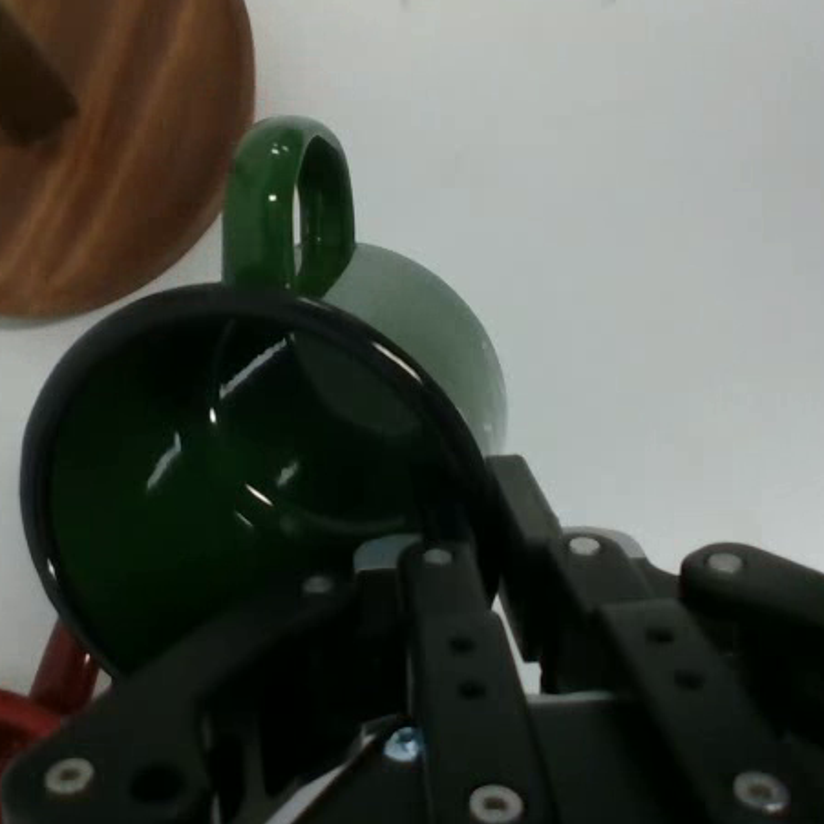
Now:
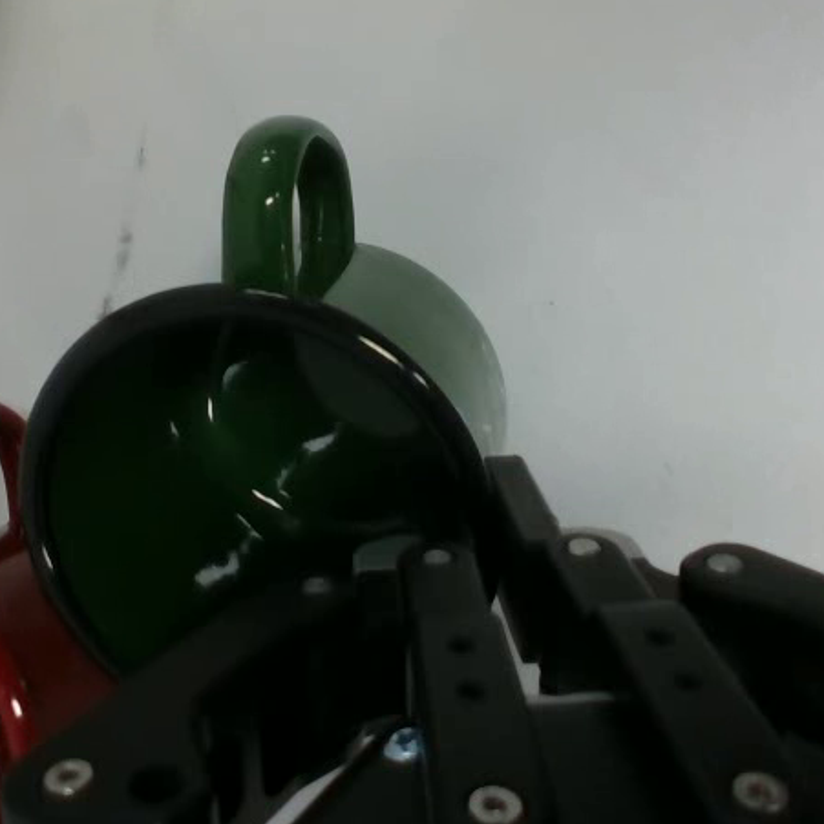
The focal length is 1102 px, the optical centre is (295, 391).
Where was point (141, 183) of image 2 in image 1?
hidden
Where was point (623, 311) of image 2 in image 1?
hidden
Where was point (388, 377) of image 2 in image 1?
moved
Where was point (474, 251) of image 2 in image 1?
hidden
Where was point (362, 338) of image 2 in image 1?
moved
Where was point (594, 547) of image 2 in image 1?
on the gripper
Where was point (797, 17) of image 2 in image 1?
out of view
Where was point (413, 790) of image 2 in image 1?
on the gripper
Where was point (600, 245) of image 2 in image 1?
hidden
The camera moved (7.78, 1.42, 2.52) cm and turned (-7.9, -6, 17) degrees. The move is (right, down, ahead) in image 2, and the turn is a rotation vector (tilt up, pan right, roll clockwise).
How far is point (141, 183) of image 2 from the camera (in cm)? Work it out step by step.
Same point in image 1: hidden, so can't triangulate
Depth by eye: about 29.5 cm
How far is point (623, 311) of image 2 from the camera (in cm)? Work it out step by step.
Same point in image 1: hidden, so can't triangulate
Depth by eye: about 25.5 cm
